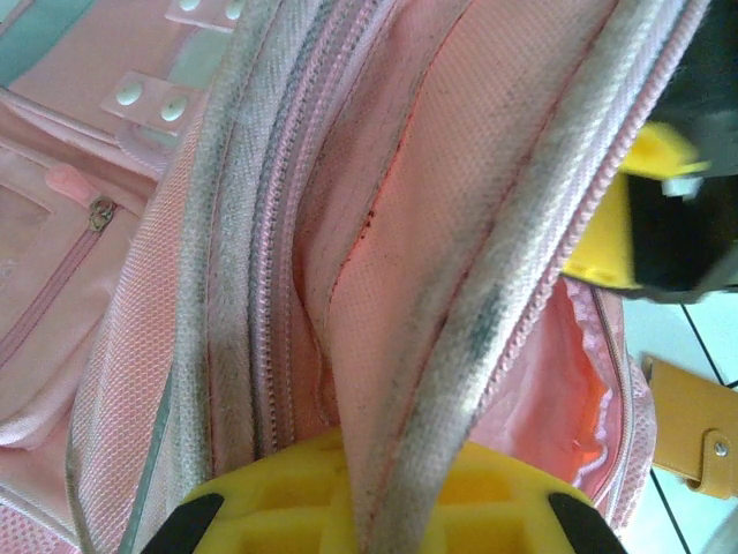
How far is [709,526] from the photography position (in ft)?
1.050

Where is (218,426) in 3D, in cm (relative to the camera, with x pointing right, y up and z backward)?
(-2.7, -2.7, -8.2)

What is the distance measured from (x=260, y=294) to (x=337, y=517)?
41 millimetres

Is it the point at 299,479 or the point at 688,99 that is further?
the point at 688,99

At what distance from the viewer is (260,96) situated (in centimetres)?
8.1

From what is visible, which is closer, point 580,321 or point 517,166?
point 517,166

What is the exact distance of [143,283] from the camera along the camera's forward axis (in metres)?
0.100

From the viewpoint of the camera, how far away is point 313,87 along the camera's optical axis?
84 millimetres

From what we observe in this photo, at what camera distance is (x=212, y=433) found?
3.24 inches

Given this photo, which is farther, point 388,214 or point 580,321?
point 580,321

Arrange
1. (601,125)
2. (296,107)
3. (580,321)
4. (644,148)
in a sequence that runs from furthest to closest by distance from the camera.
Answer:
(580,321) → (644,148) → (296,107) → (601,125)

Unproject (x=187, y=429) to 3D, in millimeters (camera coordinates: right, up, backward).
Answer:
(-32, -27, -81)

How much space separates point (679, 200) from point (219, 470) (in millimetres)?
196

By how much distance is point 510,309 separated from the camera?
0.185 feet

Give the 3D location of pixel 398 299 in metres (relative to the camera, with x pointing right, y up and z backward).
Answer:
(0.005, -0.003, -0.069)

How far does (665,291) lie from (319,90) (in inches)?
6.43

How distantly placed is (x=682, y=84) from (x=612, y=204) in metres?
0.108

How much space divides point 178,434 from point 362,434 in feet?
0.124

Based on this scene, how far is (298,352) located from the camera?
0.090 metres

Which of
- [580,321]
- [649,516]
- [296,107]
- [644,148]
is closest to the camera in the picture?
[296,107]

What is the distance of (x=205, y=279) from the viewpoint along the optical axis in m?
0.083

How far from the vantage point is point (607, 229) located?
19.2cm

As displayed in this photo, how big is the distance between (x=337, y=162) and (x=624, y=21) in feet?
0.170
